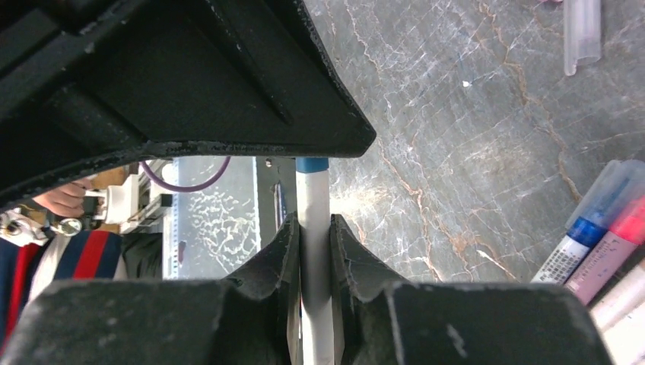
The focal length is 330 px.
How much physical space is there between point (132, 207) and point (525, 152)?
0.965 meters

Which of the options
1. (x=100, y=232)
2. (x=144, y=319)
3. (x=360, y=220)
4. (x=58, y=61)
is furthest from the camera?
(x=100, y=232)

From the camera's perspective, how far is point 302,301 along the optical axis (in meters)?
0.121

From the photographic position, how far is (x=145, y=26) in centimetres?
7.6

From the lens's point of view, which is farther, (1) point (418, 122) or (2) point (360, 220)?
(2) point (360, 220)

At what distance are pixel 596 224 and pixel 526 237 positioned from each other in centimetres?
3.5

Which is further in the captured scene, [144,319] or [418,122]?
[418,122]

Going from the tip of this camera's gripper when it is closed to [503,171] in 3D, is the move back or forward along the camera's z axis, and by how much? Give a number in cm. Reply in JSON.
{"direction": "forward", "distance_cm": 4.6}

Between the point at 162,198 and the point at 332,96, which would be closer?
the point at 332,96

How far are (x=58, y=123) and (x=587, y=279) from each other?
0.678 ft

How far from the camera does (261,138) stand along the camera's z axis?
99 mm

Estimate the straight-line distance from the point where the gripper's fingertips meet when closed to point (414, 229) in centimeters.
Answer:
11.6

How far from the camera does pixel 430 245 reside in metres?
0.229

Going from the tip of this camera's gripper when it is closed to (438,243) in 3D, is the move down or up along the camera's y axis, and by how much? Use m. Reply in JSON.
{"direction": "down", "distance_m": 0.024}

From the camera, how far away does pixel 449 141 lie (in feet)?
0.735

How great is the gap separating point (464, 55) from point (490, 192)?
0.310 feet

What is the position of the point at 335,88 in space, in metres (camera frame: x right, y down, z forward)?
(0.005, -0.033, 0.113)

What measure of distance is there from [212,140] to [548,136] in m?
0.178

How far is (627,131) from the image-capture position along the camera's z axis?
15.3cm

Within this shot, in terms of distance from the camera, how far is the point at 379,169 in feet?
0.889

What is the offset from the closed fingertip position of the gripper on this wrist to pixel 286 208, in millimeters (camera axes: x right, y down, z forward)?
(-37, 12, 223)

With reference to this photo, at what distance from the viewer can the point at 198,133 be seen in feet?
0.284

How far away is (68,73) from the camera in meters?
0.065

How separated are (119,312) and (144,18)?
67mm

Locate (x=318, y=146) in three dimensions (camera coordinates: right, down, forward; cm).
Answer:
(-0.1, -1.3, 11.2)

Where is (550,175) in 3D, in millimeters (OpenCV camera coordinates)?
(124, -5, 176)

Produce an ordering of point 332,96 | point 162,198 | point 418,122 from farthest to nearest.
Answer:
point 162,198
point 418,122
point 332,96
